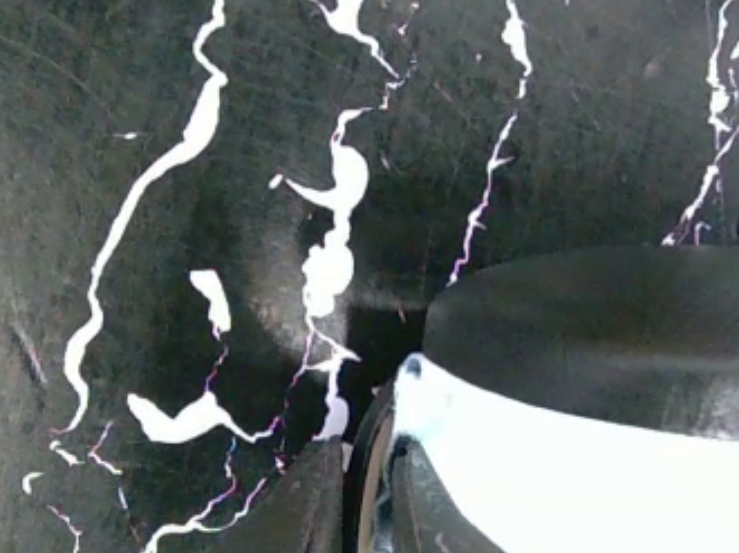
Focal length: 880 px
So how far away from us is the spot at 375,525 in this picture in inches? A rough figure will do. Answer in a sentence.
The distance from the camera to the spot at 375,525 is 6 inches.
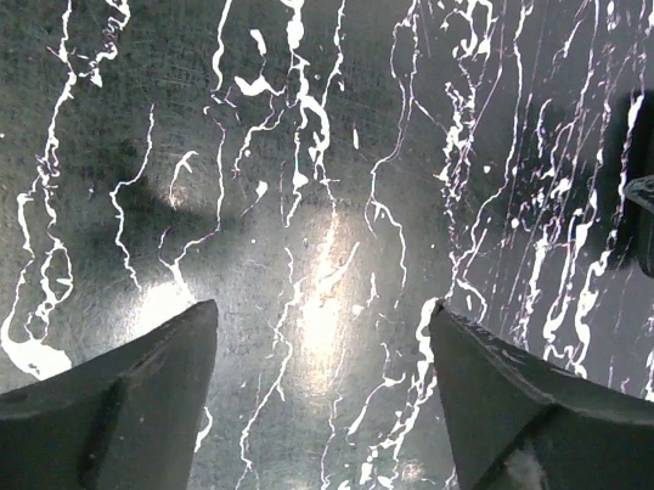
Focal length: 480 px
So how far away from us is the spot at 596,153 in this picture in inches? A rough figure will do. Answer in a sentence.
The distance from the camera to the spot at 596,153 is 14 inches.
